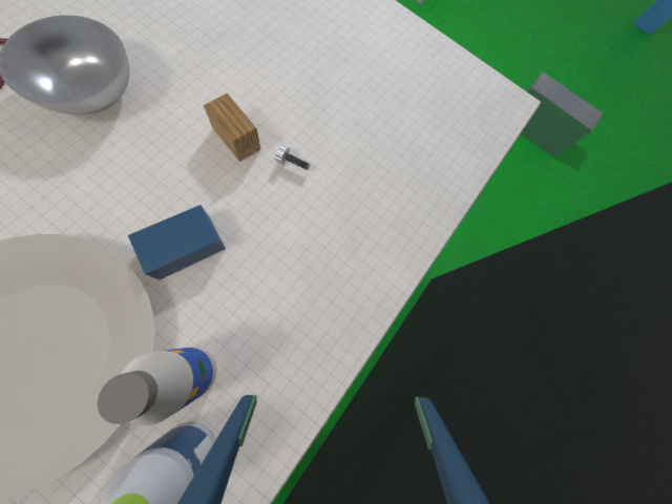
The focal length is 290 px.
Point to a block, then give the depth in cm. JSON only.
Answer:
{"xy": [175, 243], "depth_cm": 30.7}

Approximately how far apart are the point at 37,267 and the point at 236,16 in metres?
0.43

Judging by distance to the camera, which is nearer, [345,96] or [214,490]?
[214,490]

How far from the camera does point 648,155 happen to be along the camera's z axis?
5.363 feet

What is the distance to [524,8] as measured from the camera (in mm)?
1833

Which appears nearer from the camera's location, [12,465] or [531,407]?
[12,465]

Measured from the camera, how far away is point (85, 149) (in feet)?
1.17

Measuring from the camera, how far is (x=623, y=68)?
1.80m

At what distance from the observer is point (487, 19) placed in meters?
1.76

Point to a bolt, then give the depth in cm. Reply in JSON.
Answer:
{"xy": [290, 159], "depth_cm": 37.2}

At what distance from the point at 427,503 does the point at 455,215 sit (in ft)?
1.43

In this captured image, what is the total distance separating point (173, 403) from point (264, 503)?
0.16 meters

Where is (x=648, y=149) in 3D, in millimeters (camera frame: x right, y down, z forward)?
(1760, -577, 1648)

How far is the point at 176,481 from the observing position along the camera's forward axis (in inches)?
8.20

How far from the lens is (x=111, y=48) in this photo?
369 mm

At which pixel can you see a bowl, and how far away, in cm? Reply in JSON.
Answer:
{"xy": [66, 64], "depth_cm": 37.2}

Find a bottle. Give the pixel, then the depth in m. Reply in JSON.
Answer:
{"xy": [156, 385], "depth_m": 0.202}

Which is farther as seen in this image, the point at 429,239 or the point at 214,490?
the point at 429,239

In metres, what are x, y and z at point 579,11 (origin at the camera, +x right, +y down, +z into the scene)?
(1.577, -1.564, 1.897)

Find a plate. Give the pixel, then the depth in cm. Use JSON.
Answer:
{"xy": [61, 352], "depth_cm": 29.3}

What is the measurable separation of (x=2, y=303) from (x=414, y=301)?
1163mm

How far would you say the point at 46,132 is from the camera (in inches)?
13.99
